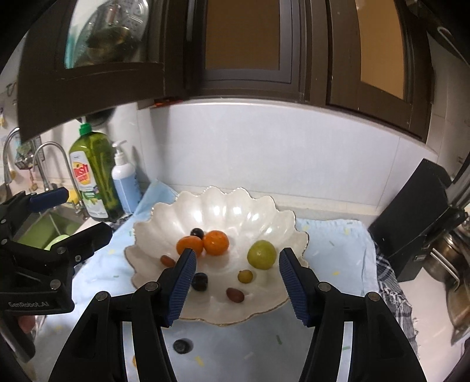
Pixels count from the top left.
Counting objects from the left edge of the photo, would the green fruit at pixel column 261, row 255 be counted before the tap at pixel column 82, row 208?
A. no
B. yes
A
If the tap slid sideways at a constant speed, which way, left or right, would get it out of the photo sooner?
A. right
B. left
B
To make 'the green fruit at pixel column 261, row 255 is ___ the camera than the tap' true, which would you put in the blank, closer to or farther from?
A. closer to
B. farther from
A
